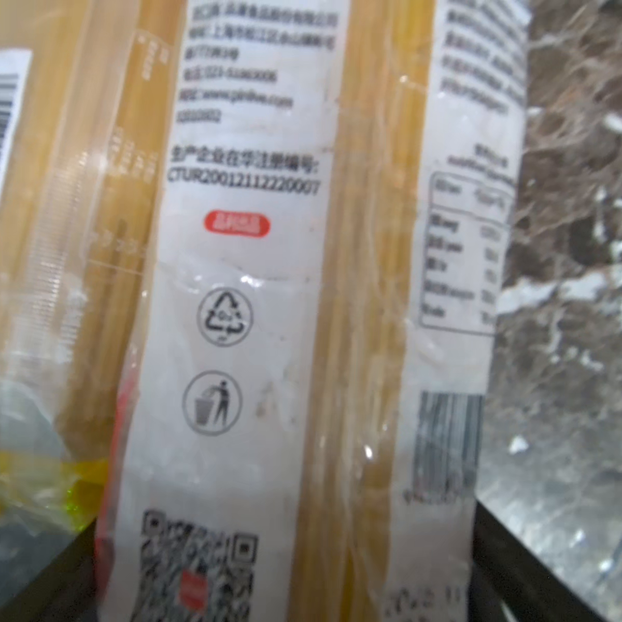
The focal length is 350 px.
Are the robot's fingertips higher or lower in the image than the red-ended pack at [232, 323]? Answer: lower
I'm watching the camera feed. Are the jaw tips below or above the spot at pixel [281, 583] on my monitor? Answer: above
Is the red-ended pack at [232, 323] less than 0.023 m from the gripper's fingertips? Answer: no
